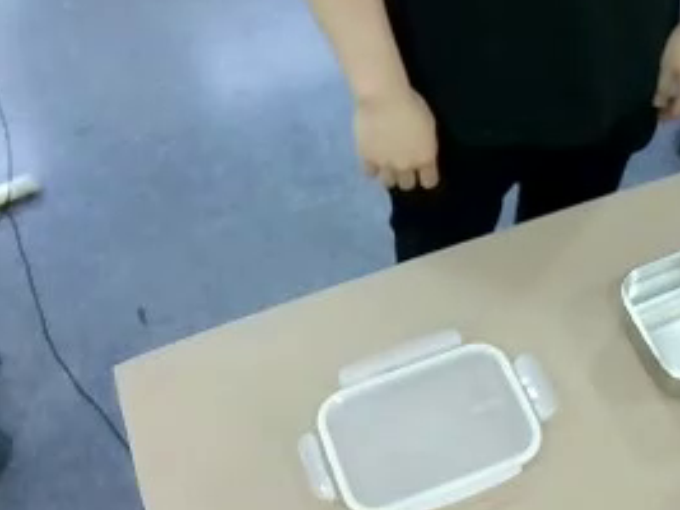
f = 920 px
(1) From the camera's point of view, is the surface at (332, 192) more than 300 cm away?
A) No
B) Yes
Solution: A
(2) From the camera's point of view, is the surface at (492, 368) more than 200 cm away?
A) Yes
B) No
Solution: B
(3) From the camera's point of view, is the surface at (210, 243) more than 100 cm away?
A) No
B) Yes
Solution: B
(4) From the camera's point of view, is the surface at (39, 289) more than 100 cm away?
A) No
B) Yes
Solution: B
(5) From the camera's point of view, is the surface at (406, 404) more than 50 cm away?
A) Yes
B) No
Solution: A
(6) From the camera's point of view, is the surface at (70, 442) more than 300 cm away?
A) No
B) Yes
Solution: A
